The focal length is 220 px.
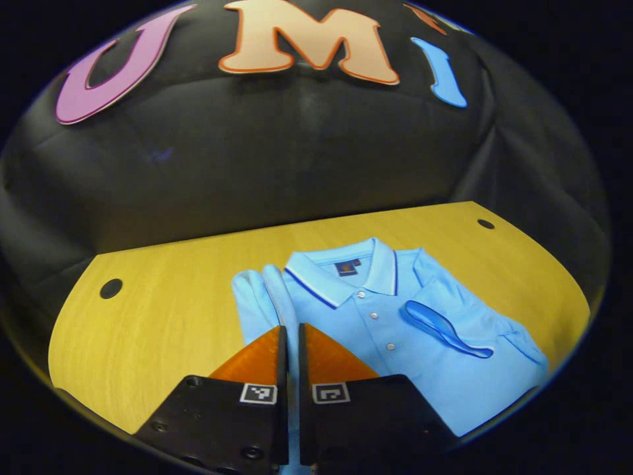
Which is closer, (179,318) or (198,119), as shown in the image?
(179,318)

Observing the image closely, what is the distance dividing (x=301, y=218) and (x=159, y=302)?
0.297 metres

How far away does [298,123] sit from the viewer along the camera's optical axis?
0.976 feet

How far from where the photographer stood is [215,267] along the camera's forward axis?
0.897 ft

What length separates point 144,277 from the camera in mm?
239

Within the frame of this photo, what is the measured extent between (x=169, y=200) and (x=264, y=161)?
18.2 cm

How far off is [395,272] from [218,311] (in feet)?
0.751

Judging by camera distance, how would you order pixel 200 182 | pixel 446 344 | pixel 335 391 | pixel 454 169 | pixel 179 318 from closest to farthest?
pixel 335 391 → pixel 446 344 → pixel 179 318 → pixel 200 182 → pixel 454 169

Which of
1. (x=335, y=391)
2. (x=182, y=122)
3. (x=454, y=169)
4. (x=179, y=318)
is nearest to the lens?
(x=335, y=391)

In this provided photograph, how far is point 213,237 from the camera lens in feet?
1.121

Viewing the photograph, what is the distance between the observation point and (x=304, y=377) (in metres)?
0.077

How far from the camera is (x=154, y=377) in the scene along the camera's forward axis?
11.2cm

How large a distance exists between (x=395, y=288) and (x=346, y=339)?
0.099 metres

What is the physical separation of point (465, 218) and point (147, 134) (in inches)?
26.37

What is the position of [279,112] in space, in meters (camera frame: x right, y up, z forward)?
(-0.052, 0.226, 0.277)

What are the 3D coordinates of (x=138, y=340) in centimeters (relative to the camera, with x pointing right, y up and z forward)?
(-19.7, -13.3, 14.6)

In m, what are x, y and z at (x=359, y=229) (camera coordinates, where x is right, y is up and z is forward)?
(0.078, 0.016, 0.373)

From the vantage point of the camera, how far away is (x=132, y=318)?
16.9 centimetres

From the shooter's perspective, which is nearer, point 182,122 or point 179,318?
point 179,318

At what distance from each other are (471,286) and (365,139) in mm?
331

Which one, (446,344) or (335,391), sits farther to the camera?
(446,344)

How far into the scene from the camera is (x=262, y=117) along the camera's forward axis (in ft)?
0.899

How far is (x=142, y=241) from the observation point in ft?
1.035
